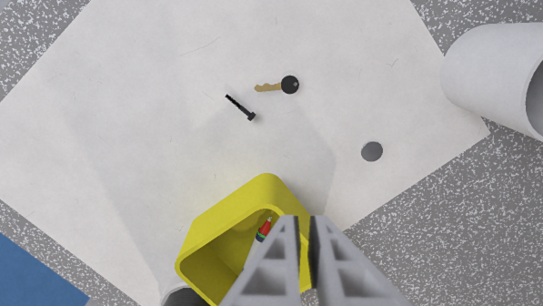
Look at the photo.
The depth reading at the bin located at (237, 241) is 0.381 meters.
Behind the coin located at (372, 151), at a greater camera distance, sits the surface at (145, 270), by 0.064 meters.
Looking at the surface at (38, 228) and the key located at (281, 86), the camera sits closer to the key located at (281, 86).
